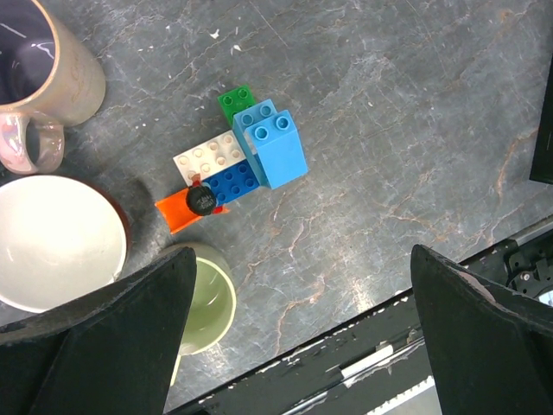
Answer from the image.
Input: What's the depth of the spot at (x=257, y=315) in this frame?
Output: 16.6 inches
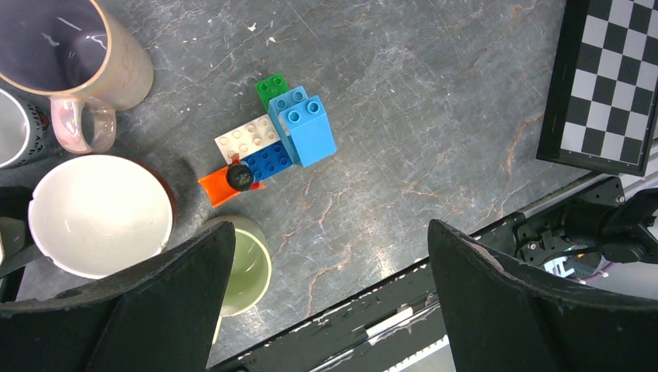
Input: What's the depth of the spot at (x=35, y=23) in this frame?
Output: 10.2 inches
